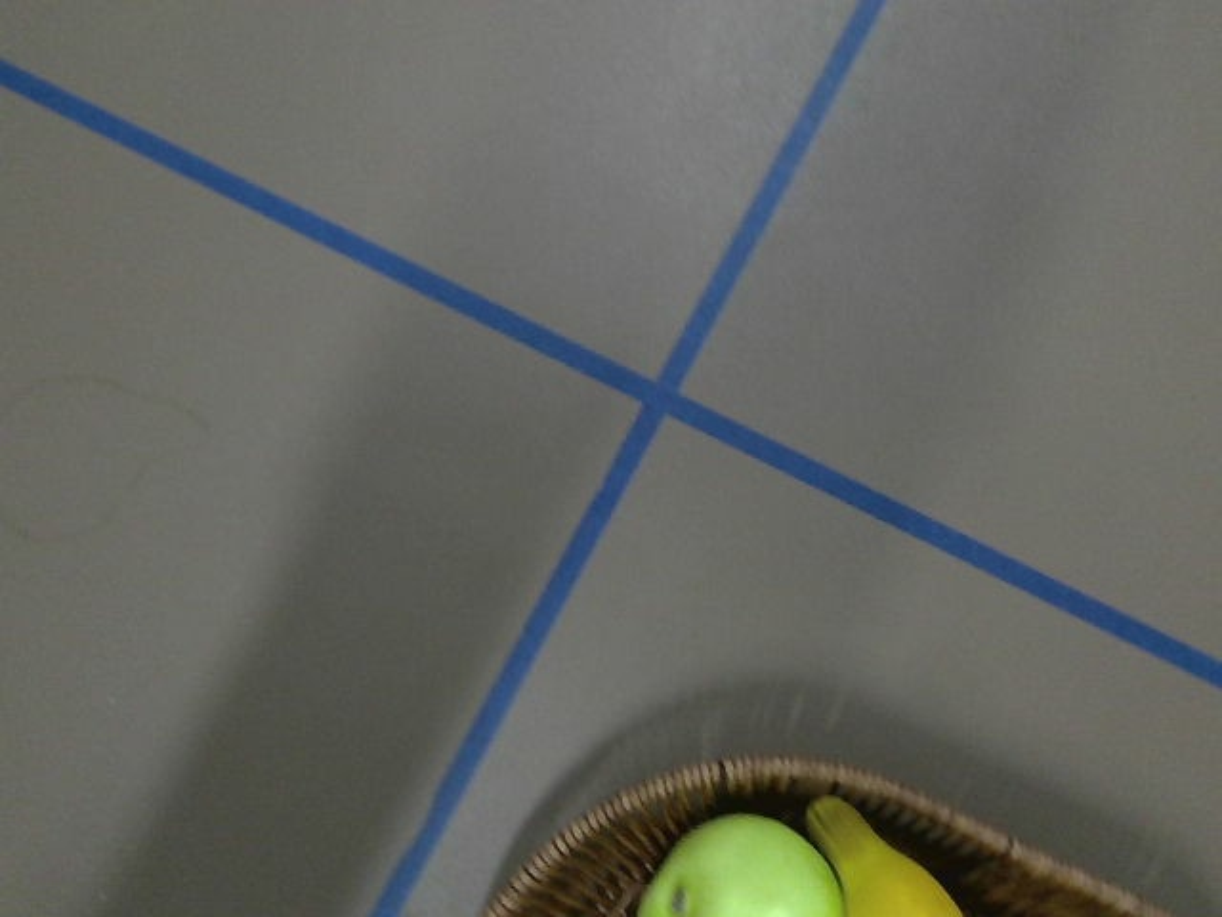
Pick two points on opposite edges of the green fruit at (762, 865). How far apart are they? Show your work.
Physical size ≈ 5.5 cm
Edge pixels: (663, 865), (827, 865)
Size in the image = 827 − 663 = 164 px
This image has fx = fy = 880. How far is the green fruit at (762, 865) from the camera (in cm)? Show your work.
Depth = focal length × physical size / size in the image = 880 × 5.5 / 164 = 29.5 cm
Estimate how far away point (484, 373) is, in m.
0.354
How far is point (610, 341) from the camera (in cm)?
35.6
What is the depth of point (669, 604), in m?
0.350
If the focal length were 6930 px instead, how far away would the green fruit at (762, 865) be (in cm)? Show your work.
Depth = focal length × physical size / size in the image = 6930 × 5.5 / 164 = 232.4 cm
